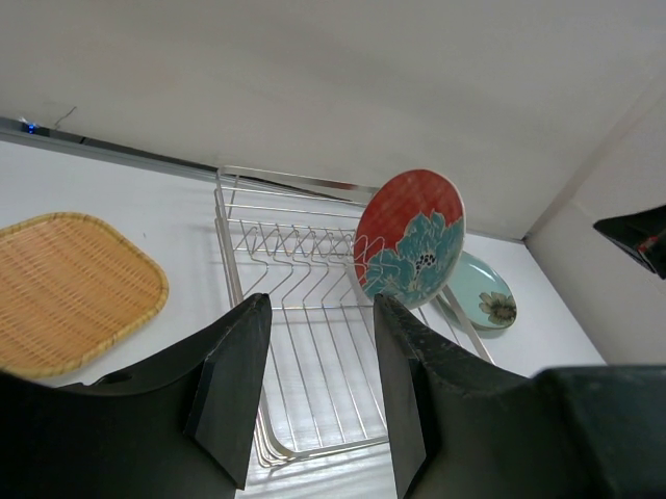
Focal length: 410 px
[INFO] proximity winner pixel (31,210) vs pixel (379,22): pixel (31,210)
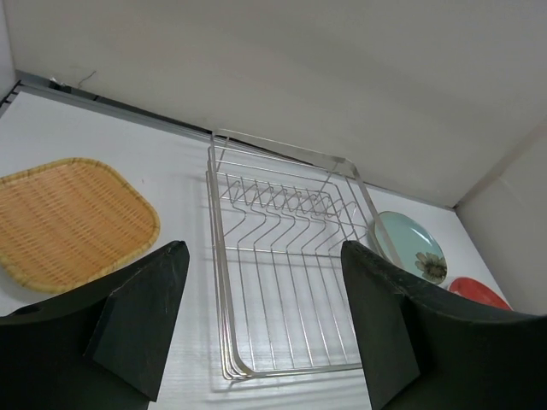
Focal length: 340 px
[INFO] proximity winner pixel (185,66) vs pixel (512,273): pixel (185,66)
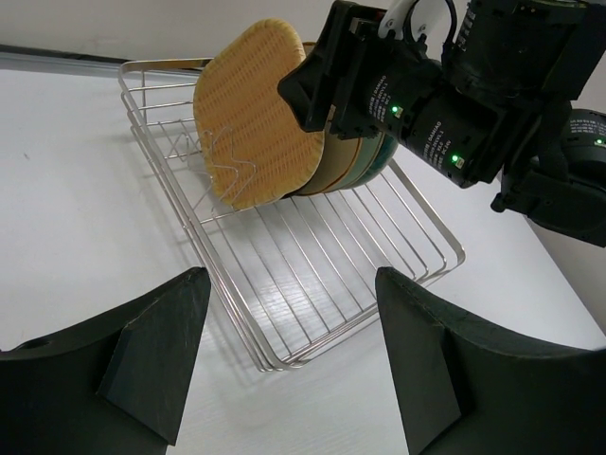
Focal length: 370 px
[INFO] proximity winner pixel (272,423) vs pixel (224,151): pixel (272,423)
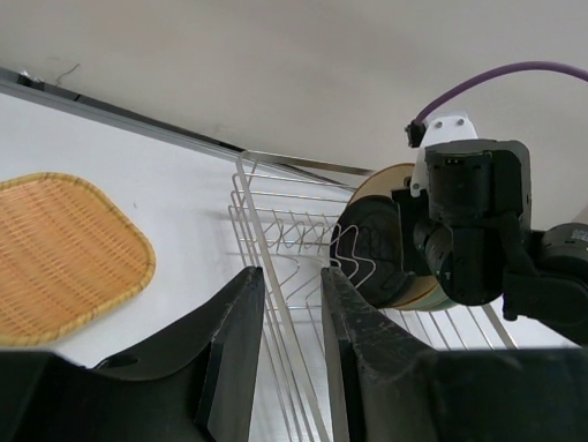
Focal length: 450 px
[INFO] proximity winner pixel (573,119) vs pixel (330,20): pixel (330,20)
